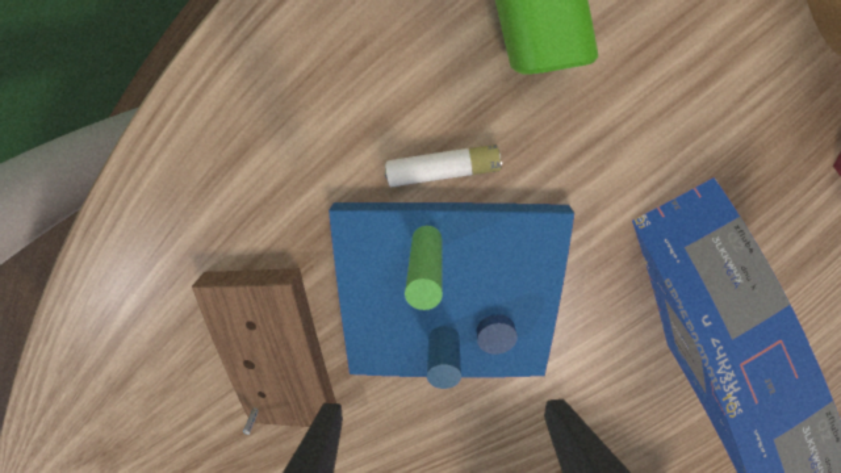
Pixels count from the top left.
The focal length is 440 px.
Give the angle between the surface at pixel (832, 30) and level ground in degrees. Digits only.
73
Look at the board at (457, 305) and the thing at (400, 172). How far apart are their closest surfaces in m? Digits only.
0.009
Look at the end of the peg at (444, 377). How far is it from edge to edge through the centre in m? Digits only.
0.015
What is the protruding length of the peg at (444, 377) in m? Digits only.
0.026
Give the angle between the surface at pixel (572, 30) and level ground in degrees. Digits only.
4
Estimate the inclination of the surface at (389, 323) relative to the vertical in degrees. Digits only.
90
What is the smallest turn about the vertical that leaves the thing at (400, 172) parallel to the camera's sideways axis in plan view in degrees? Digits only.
10
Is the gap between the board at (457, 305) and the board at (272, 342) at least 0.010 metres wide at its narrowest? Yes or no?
yes
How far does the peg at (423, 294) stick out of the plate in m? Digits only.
0.041
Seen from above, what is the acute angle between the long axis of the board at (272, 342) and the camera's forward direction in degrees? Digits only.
10
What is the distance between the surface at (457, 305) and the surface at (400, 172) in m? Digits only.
0.066
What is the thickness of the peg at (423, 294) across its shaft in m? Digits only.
0.012
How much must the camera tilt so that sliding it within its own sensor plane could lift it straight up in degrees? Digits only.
64
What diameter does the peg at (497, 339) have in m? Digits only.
0.018
